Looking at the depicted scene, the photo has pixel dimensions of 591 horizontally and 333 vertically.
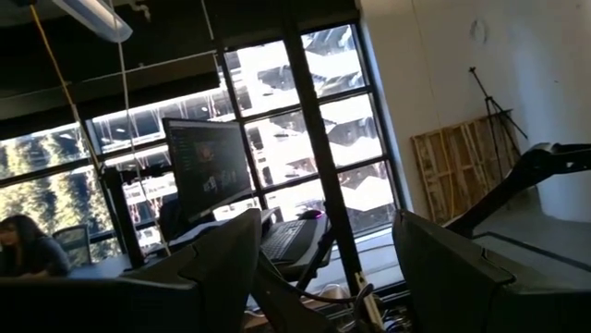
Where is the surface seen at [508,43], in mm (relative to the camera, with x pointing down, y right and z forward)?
(-1188, 1978, 2782)

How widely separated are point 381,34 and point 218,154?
2.67m

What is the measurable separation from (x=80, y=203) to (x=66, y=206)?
0.15 meters

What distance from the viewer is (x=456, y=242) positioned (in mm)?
77

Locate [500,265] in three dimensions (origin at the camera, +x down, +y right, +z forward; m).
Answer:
(0.021, 0.044, 0.065)

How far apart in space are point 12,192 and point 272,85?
9.649 ft

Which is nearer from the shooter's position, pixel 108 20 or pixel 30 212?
pixel 108 20

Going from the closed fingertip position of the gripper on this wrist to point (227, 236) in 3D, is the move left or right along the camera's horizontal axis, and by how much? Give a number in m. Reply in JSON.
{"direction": "left", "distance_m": 0.029}

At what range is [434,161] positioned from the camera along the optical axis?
332.6 centimetres

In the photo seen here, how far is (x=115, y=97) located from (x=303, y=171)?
6.896 feet

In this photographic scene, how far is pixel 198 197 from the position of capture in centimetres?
106.9

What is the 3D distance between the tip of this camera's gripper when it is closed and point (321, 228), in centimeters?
118.5

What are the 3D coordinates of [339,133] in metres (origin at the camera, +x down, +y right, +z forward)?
(-0.421, 0.486, 3.537)

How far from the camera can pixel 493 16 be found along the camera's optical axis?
282.1 cm

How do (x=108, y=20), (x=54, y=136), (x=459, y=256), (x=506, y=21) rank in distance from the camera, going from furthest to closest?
(x=54, y=136) > (x=506, y=21) > (x=108, y=20) > (x=459, y=256)

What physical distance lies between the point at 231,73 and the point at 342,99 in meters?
1.30

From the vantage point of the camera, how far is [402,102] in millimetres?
3267

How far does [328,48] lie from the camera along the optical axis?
3.43 m

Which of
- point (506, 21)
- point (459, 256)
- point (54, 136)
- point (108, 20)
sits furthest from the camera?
point (54, 136)

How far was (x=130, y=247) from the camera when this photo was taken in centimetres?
113.6

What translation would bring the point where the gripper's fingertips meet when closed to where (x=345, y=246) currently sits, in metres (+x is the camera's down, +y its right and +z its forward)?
(0.160, 0.101, 0.586)

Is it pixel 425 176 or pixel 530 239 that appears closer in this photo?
pixel 530 239

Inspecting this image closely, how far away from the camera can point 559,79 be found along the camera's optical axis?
2.50 m

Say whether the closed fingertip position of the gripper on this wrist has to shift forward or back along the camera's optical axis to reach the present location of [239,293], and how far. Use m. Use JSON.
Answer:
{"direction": "back", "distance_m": 0.027}

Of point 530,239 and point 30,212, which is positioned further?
point 30,212

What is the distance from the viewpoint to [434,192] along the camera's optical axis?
335.1 cm

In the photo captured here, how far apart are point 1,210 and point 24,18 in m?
1.93
